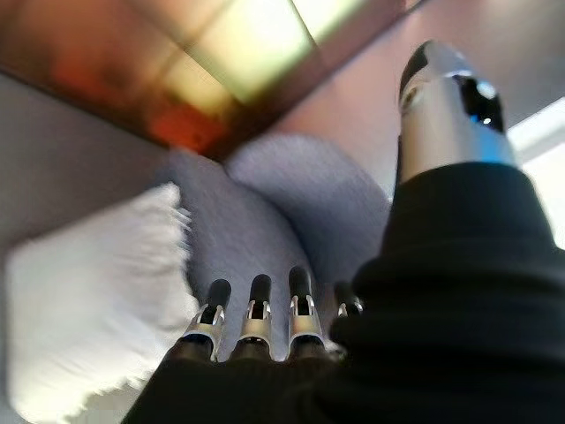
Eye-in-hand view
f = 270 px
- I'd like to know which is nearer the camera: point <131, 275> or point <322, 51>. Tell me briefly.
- That would be point <131, 275>.
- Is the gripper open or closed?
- The gripper looks open, with its fingers extended and the thumb apart from them.
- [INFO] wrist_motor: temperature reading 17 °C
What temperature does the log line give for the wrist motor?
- The log line gives a wrist motor temperature of 17 °C.
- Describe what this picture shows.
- A robotic hand with black and metal fingers is held over a grey sofa with grey cushions and a white fringed cushion, with a shiny tiled or paneled surface behind.
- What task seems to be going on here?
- It isn't clear, but the robot hand may be reaching toward the cushions on the sofa.
